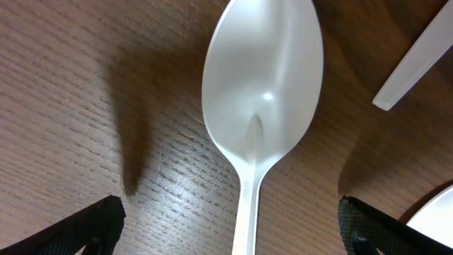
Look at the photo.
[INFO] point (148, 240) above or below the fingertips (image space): Below.
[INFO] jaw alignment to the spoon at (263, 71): 1.3cm to the right, then 5.5cm up.
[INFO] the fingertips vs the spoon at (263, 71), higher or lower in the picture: Lower.
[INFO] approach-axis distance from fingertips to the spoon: 0.9cm.
